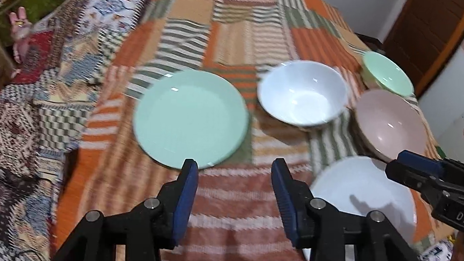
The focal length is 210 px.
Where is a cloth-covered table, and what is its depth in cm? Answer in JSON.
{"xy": [236, 247], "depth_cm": 21.8}
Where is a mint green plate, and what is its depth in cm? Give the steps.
Location: (190, 118)
Endpoints: (132, 118), (249, 119)
Apparent span = √((249 - 132)² + (119 - 118)²) = 117 px
Physical span ≈ 18.7 cm
Depth = focal length × physical span / apparent span = 210 × 18.7 / 117 = 33.6 cm
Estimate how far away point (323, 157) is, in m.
0.277
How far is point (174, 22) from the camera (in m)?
0.488
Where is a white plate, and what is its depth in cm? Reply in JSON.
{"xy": [365, 197], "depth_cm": 23.9}
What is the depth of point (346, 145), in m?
0.292
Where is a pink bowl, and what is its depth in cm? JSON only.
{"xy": [391, 126], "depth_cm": 31.6}
